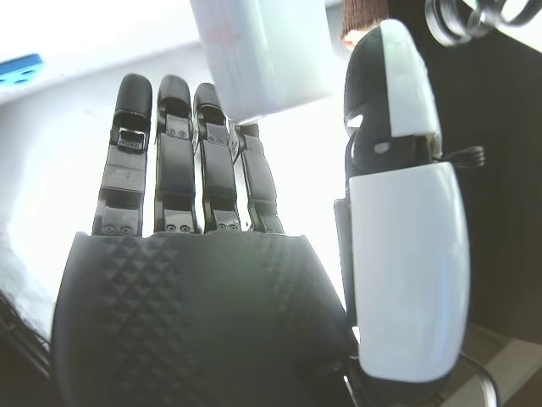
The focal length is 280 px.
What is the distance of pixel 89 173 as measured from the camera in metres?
0.453

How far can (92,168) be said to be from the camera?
0.455 metres
